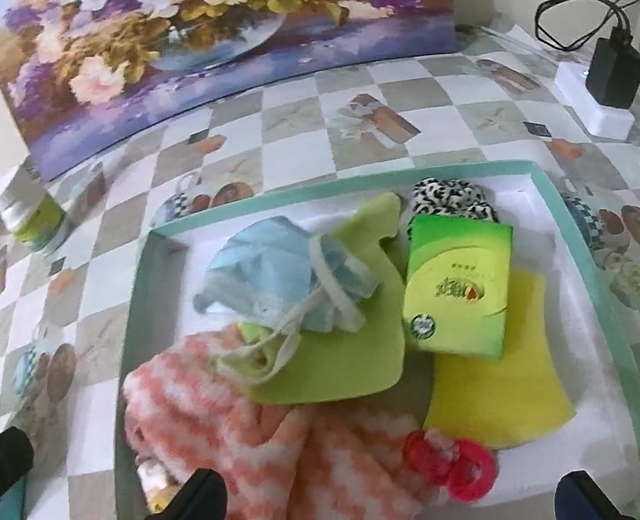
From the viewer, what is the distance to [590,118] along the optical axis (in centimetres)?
31.4

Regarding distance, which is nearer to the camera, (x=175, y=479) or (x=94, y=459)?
(x=175, y=479)

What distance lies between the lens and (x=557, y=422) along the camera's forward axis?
151 millimetres

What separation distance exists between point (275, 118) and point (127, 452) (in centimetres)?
33.3

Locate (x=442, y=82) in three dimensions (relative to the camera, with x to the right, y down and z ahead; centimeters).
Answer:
(12.1, -20.0, 38.9)

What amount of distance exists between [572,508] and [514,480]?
0.364 ft

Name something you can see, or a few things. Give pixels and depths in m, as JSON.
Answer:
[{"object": "tray", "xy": [587, 268], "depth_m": 0.200}, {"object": "pink towel", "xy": [277, 449], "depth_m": 0.158}]

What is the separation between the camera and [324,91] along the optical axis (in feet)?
1.358

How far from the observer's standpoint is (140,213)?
36.6 centimetres

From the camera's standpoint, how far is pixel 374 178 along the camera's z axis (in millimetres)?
274

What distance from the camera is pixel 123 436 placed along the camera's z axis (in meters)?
0.201

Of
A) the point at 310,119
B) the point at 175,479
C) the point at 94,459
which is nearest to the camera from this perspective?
the point at 175,479

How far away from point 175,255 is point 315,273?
16.8 centimetres

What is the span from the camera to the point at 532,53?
42.8 cm

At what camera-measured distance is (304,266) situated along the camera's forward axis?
0.196 m

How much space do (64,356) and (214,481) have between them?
0.277 m

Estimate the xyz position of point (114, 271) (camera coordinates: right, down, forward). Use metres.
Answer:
(-0.187, 0.001, 0.327)
